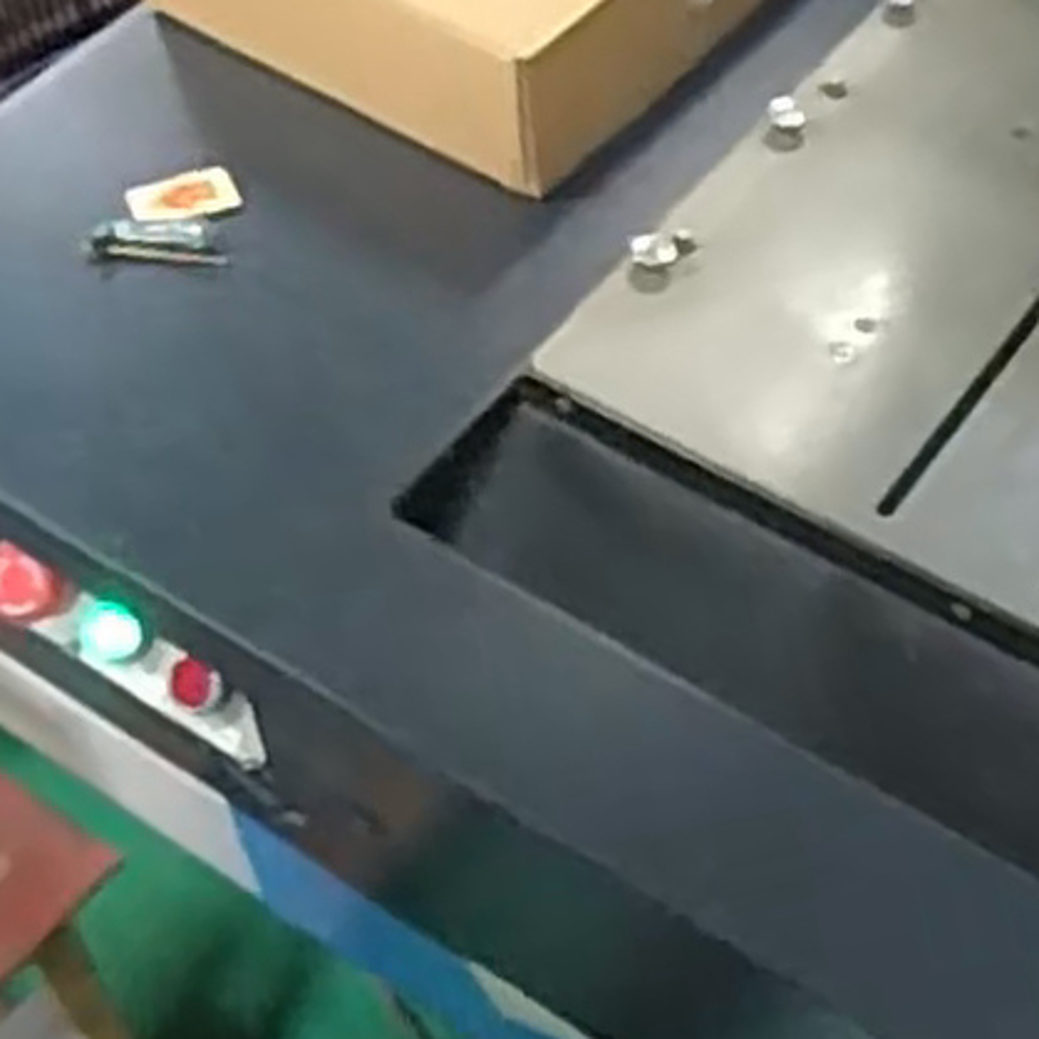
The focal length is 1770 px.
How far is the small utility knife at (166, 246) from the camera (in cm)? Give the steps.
Opposite edges: (87, 243), (224, 248)
Physical size across the line of sight: about 6.7 cm
Apparent size = sqrt((224 - 87)^2 + (248 - 243)^2) = 137 px
Depth = focal length * physical size / apparent size = 1770 * 6.7 / 137 = 86.6 cm
